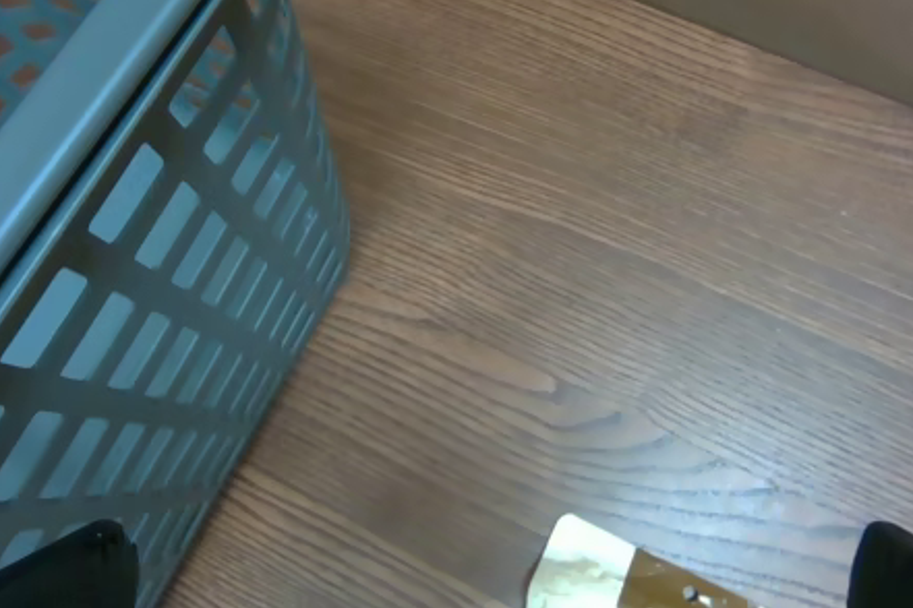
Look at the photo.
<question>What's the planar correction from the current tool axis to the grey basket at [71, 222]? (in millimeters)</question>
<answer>97 millimeters to the left and 24 millimeters up.</answer>
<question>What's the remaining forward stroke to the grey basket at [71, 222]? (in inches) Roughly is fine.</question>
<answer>3 inches.</answer>
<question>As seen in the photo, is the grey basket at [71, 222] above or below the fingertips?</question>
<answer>Above.</answer>
